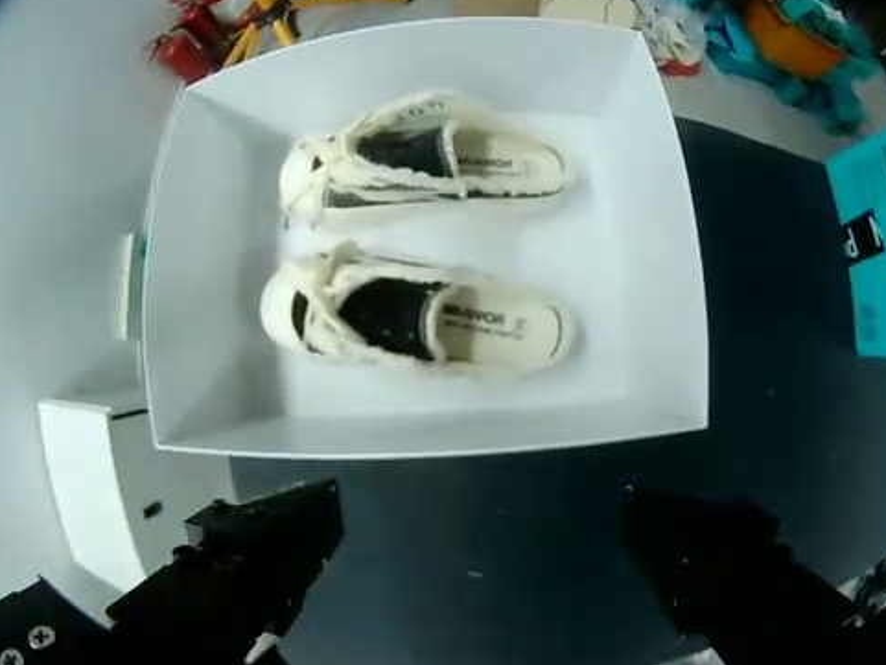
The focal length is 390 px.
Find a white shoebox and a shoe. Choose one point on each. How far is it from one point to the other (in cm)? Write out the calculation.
White shoebox: pixel (612, 253), depth ≈ 34.4 cm
Shoe: pixel (350, 304), depth ≈ 28.3 cm
Offset across the image ≈ 22.9 cm
Depth offset = 34.4 - 28.3 = 6.1 cm
Straight-line distance = sqrt(offset across the image^2 + depth offset^2) = sqrt(22.9^2 + 6.1^2) = 23.7 cm
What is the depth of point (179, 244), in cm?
23.1
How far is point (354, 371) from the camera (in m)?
0.341
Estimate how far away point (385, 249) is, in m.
0.339
